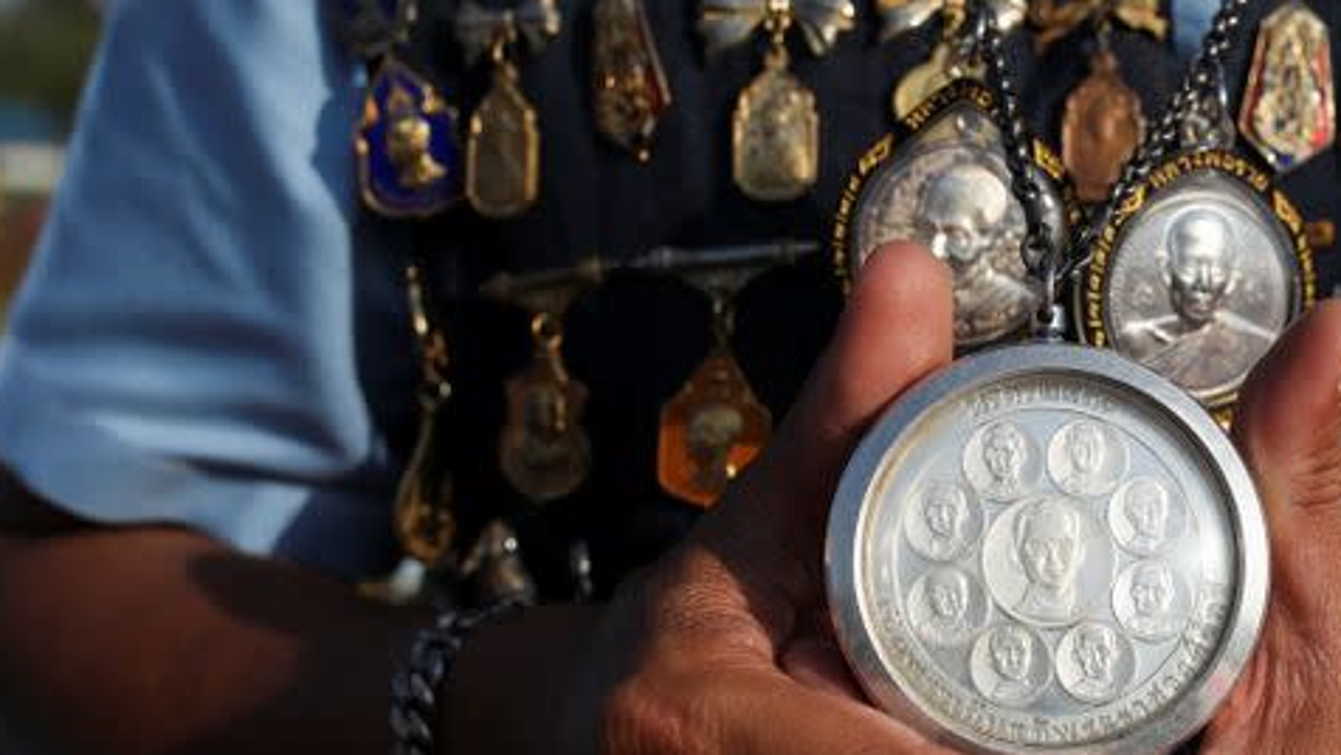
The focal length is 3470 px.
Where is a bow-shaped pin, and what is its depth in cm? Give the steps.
Location: (776, 12)
Edges: (697, 18), (852, 9)
Size in pixels = sqrt((852 - 697)^2 + (18 - 9)^2) = 155 px
Physical size ≈ 3.2 cm
Depth = focal length * physical size / size in pixels = 3470 * 3.2 / 155 = 71.6 cm
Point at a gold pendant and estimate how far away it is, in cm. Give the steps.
Location: (423, 460)
Edges: (421, 271), (423, 564)
Size in pixels = sqrt((423 - 421)^2 + (564 - 271)^2) = 293 px
Physical size ≈ 6.2 cm
Depth = focal length * physical size / size in pixels = 3470 * 6.2 / 293 = 73.4 cm
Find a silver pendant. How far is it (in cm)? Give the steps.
Location: (1046, 559)
Edges: (843, 485), (1255, 638)
Size in pixels = sqrt((1255 - 843)^2 + (638 - 485)^2) = 439 px
Physical size ≈ 7.5 cm
Depth = focal length * physical size / size in pixels = 3470 * 7.5 / 439 = 59.3 cm
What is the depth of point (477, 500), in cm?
73.6
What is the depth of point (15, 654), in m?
0.755
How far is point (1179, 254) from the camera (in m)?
0.675
